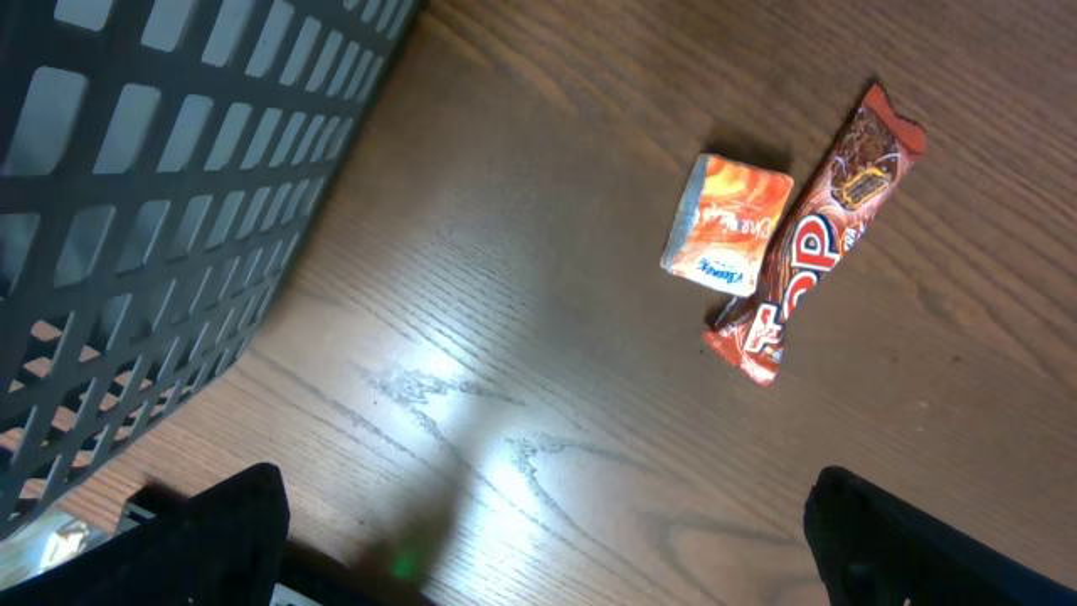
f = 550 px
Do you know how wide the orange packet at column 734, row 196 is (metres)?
Something like 0.054 metres.
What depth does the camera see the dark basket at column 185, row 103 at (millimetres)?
165 millimetres, roughly.
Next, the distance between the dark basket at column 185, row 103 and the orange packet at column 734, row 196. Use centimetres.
Around 26.1 centimetres.
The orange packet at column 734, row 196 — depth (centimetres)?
About 30.9 centimetres from the camera.
